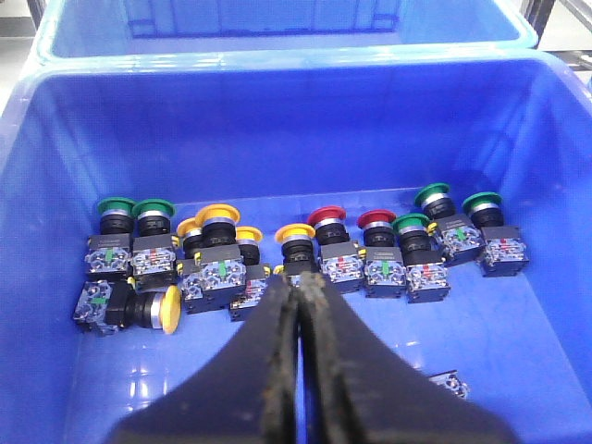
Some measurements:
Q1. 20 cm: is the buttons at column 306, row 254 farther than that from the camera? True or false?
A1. True

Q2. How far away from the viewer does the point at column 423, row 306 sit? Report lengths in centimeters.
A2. 40.6 cm

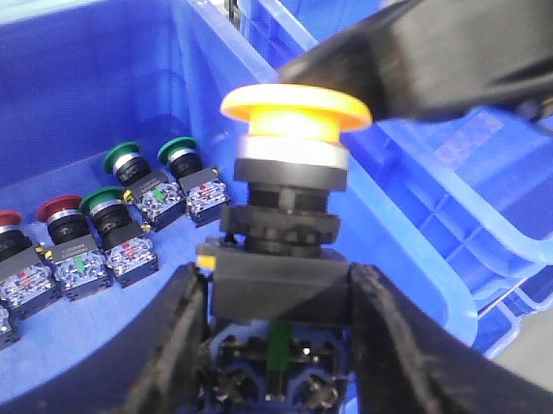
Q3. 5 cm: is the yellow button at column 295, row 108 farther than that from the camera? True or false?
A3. True

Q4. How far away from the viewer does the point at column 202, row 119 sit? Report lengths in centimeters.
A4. 41.3 cm

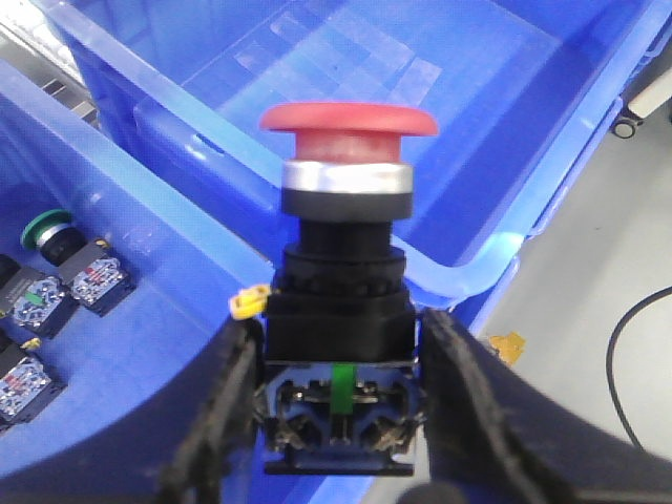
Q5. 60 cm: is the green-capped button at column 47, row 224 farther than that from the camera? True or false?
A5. False

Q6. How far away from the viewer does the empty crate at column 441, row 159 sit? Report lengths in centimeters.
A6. 48.9 cm

